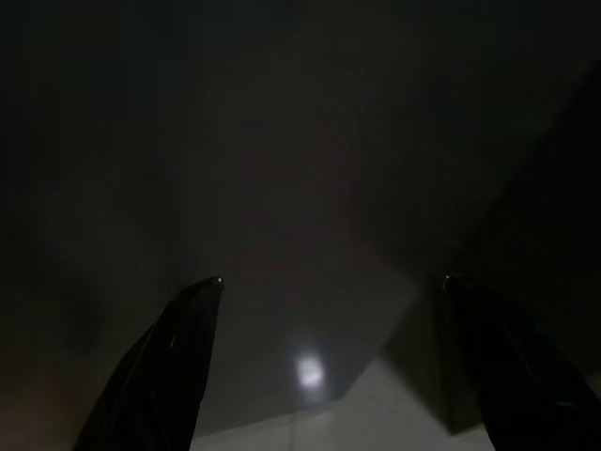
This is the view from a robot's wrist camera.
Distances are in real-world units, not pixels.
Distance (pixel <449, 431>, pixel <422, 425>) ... 2.3 in.
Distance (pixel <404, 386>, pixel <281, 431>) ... 11.1 in.
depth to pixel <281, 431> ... 31.2 in.
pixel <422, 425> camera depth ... 31.3 in.
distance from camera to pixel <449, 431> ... 31.1 in.
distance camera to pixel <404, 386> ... 32.7 in.
